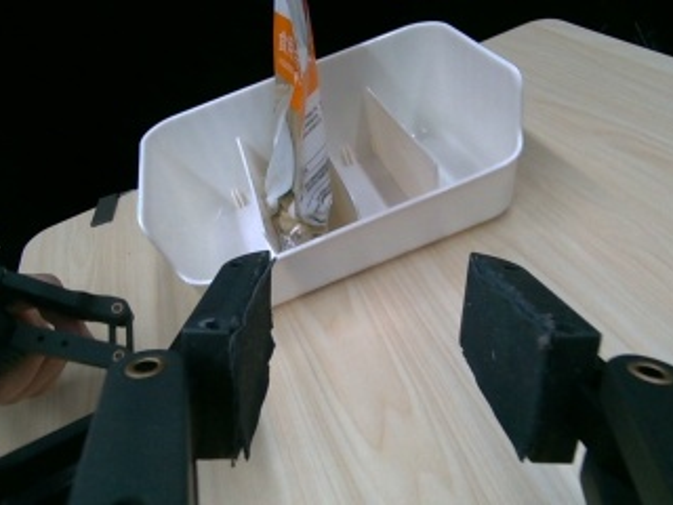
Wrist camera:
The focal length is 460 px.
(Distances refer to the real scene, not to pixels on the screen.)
Prompt: Length of the straight line joining the spot at [430, 190] and the spot at [415, 34]?
Response: 0.132m

Prompt: The spot at [425, 85] to the spot at [276, 390], how far?
Response: 0.262m

Prompt: The spot at [276, 390] nearer to the lens than the spot at [202, 272]?
Response: Yes

Prompt: how much farther is the spot at [425, 85] compared to the spot at [272, 238]
Response: 0.080m

Prompt: What distance is the spot at [415, 34] from the camera at?
Response: 0.344m

Prompt: distance between the spot at [202, 272] and the spot at [272, 238]?
Response: 0.062m

Prompt: Could you estimate how far the spot at [430, 190] is from the camera?
Response: 0.297m

Prompt: does the camera sit more than 0.2m from the spot at [379, 266]
Response: Yes

